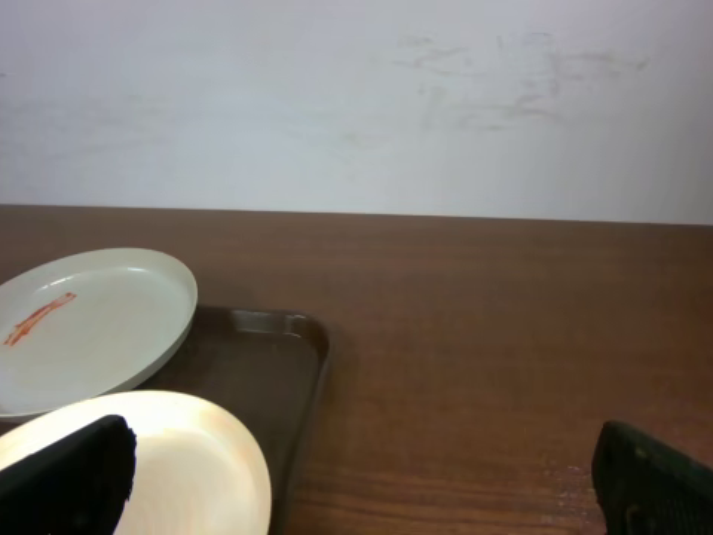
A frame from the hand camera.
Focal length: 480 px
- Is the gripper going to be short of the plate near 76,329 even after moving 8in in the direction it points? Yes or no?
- Yes
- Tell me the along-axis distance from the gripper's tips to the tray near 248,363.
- The remaining forward travel before the fingers are even with the tray is 9.4in.
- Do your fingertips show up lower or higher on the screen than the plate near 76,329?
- In the image, the fingertips appear lower than the plate near 76,329.
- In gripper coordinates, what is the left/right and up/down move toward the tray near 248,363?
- Aligning the claw with the tray near 248,363 in gripper coordinates takes 3.5in left and 6.1in down.
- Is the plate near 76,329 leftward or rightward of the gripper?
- Relative to the end effector, the plate near 76,329 falls on the left.
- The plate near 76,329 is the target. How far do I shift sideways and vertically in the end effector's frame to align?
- To center the plate near 76,329 on the tool axis, the gripper moves 9.4in left and 5.6in down.
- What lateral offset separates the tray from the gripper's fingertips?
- The lateral shift required before the jaws line up with the tray is 3.5in left.
